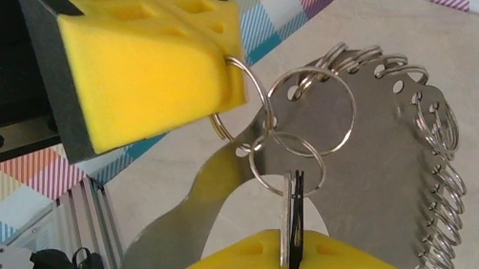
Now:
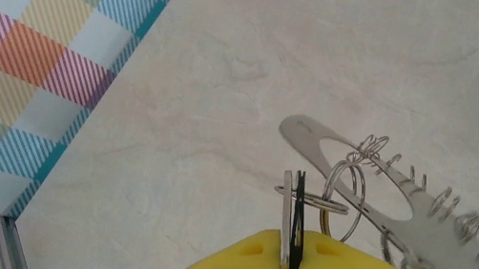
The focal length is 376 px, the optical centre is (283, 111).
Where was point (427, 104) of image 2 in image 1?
out of view
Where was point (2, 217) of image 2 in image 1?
[89, 179]
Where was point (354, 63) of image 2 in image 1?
[471, 112]
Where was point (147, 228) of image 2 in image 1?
[257, 207]
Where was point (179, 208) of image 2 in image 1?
hidden
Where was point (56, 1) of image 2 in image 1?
hidden
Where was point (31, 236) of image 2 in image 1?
[123, 197]
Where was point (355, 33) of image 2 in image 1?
[472, 91]
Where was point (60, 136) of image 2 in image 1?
hidden
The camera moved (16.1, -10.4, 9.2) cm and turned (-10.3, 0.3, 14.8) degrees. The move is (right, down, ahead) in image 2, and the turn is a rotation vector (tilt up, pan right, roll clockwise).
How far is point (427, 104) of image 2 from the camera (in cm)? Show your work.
In image 1: out of view, so can't triangulate
Depth by eye: about 35.3 cm
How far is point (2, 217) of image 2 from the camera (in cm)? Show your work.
In image 1: (89, 179)
Lens distortion: small
Without the rotation = (89, 179) rotated by (10.3, -0.3, -14.8) degrees = (107, 158)
Shift in x = 107 - 2 = 105 px
Pixels from centre = 107 - 283 = -176 px
Depth = (focal length * move right - pixels from centre * move ahead) / shift = (376 * 16.1 - (-176) * 9.2) / 105 = (6053.6 - (-1619.2)) / 105 = 7672.8 / 105 = 73.1 cm
